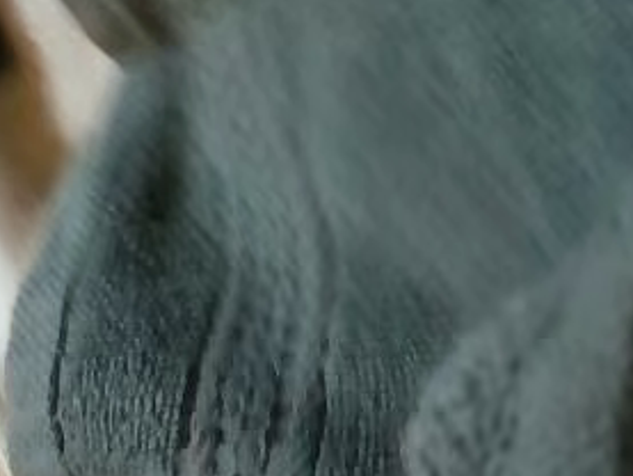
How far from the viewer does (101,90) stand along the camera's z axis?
1.253 feet

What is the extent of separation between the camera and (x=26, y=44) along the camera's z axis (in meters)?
0.416

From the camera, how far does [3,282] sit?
556 millimetres

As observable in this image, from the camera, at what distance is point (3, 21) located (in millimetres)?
421
